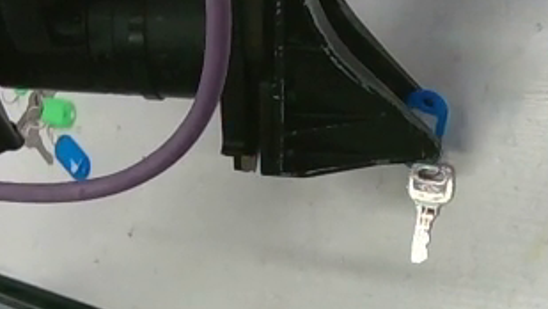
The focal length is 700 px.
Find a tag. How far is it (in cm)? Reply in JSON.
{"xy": [431, 110], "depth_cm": 34.5}
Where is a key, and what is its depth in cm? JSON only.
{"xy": [422, 217], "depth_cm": 36.9}
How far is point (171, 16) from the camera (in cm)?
25.8
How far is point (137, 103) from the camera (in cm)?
50.8
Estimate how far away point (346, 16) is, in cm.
31.8
